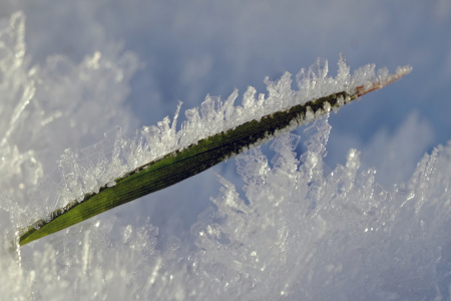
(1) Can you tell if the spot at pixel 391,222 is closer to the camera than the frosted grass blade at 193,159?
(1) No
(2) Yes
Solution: 1
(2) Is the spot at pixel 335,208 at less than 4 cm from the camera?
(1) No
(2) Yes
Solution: 1
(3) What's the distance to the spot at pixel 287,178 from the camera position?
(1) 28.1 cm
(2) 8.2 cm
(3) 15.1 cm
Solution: 2
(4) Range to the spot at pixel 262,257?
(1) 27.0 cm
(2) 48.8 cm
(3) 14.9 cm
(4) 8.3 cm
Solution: 4
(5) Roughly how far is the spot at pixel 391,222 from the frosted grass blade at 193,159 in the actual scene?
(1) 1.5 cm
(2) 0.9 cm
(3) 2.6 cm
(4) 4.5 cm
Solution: 4
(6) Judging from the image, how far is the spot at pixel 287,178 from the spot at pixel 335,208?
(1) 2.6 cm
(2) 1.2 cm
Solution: 2
